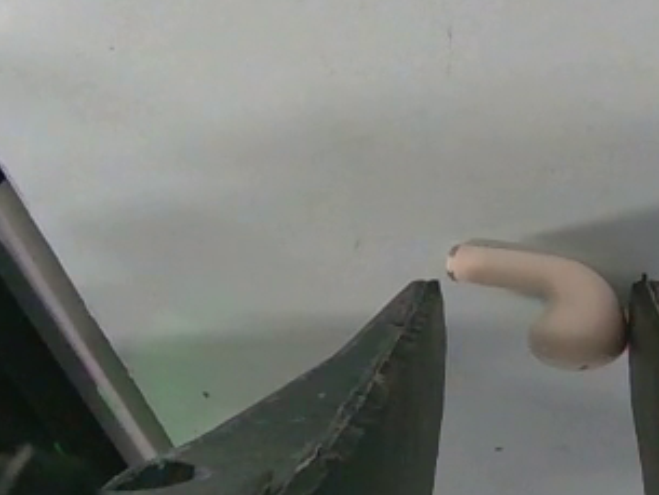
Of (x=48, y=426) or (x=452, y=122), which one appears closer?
(x=452, y=122)

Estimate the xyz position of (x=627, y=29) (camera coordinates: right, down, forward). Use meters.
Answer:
(0.040, -0.029, 0.118)

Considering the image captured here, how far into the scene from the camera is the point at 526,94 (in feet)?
0.43

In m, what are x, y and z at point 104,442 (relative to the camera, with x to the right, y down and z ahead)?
(-0.053, 0.047, 0.247)

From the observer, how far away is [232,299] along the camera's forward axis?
192 mm

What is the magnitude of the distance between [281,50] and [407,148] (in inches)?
0.97

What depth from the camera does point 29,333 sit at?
23.3cm

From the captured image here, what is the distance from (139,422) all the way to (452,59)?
0.446ft

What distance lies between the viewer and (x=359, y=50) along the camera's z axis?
142mm

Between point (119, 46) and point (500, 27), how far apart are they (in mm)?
69

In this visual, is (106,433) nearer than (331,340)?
No

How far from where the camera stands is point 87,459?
247mm

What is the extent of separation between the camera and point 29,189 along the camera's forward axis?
0.20 meters

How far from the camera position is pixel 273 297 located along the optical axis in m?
0.19

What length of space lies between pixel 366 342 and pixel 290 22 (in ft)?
0.18

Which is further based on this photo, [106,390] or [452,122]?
[106,390]

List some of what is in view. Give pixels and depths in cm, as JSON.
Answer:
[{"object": "cream-white earbud", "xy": [567, 312], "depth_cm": 14.4}]

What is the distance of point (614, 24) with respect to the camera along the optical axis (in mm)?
119
